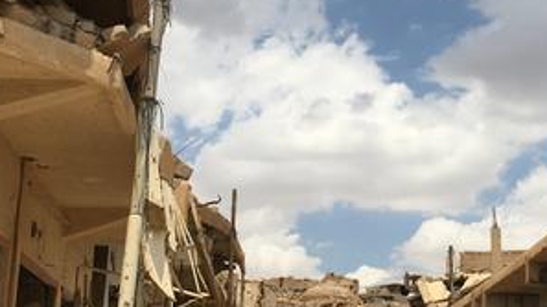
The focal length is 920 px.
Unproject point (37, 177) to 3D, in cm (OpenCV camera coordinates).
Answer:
(-255, 28, 1046)

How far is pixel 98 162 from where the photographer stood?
987cm

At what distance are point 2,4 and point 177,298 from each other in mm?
13361

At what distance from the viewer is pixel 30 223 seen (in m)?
10.5

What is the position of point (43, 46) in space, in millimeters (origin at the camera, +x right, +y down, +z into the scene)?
(-1699, -783, 7226)

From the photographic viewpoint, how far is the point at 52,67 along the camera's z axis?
7295mm

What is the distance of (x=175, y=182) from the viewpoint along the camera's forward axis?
1539 cm

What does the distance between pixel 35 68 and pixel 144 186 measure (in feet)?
3.93

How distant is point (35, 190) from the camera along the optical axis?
10.8 metres

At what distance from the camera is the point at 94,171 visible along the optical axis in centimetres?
1022

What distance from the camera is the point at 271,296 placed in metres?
46.0

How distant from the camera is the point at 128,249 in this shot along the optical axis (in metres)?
7.29

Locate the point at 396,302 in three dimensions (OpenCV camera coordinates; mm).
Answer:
(7939, 9623, 58202)

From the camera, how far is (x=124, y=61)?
8.59 meters

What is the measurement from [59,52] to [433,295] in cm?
2678
